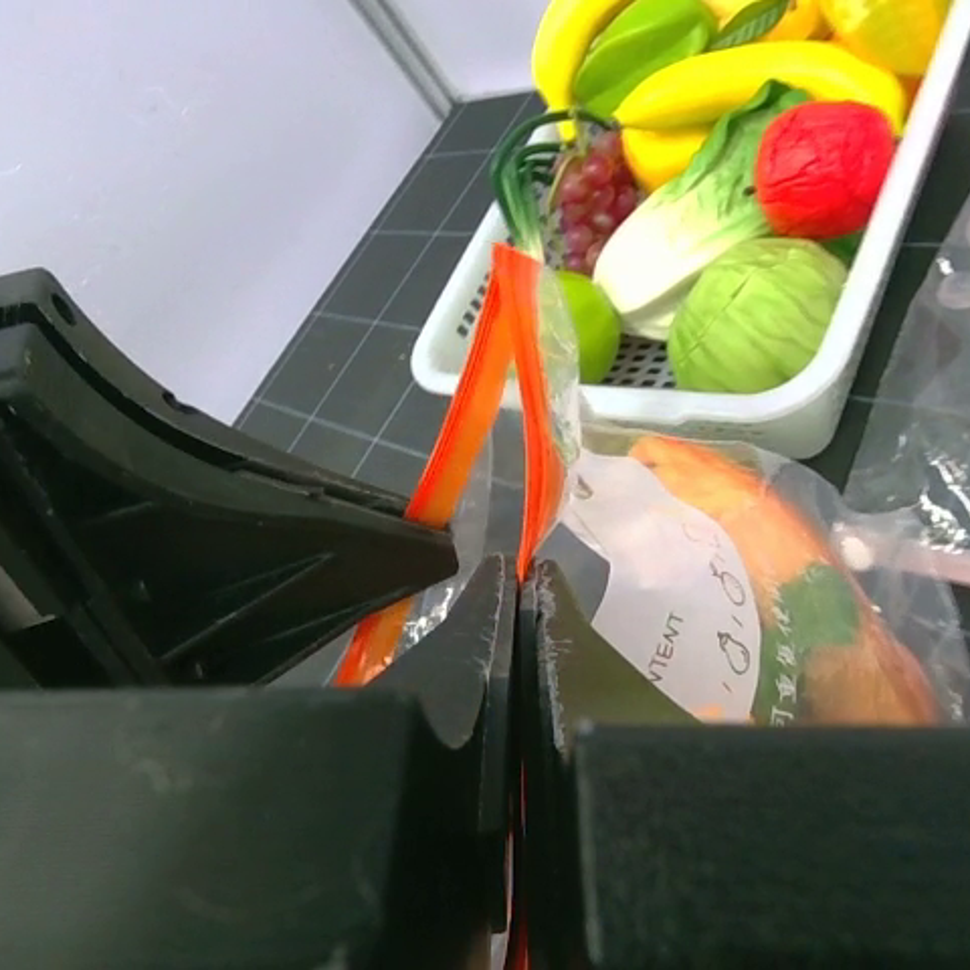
Query: Jaw opening for the wrinkled red fruit at (825, 152) in mm? Reply in plain English.
Result: 59 mm wide.
Query: distance from camera to the wrinkled red fruit at (825, 152) in mm? Reply in plain English.
Result: I'd estimate 362 mm.
Query: How far does the cabbage at (748, 328) lie from the point of view of this shot in mm? Reply in plain English.
Result: Its depth is about 364 mm.
